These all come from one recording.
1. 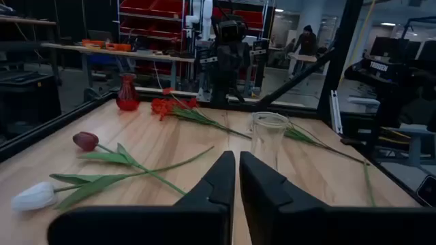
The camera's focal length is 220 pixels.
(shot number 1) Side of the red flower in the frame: left.
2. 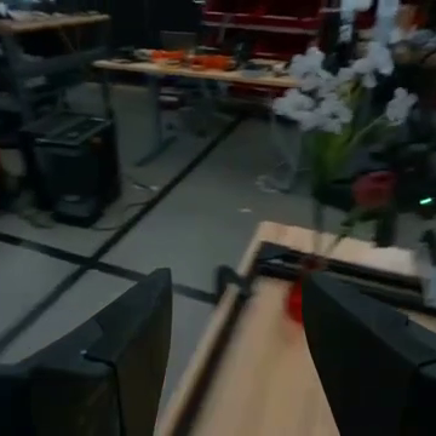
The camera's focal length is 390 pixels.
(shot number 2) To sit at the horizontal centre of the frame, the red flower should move left.
